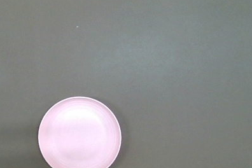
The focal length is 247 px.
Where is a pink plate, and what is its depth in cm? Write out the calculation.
Location: (79, 137)
Endpoints: (37, 137), (121, 137)
Size in the image = 121 - 37 = 84 px
Physical size ≈ 19.7 cm
Distance = focal length × physical size / size in the image = 247 × 19.7 / 84 = 57.9 cm
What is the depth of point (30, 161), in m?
0.612
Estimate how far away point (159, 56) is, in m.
0.579
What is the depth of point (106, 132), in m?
0.594
